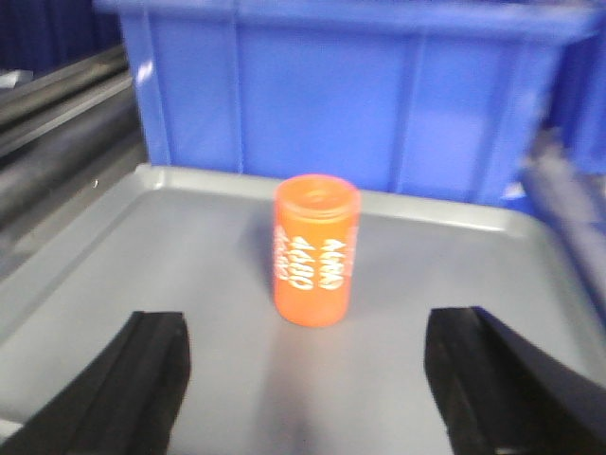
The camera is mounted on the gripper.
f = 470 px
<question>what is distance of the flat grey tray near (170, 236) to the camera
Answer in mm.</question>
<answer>The flat grey tray near (170, 236) sits about 354 millimeters away.</answer>
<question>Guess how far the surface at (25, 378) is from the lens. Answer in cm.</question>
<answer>24.6 centimeters, roughly.</answer>
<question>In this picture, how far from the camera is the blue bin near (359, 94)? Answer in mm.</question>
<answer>Looks like 365 millimeters.</answer>
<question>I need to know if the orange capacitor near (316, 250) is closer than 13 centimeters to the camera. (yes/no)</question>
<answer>No.</answer>
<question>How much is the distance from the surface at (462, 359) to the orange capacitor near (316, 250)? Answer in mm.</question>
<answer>Somewhere around 161 millimeters.</answer>
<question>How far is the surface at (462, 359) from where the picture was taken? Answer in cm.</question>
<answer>It's roughly 9.0 centimeters from the lens.</answer>
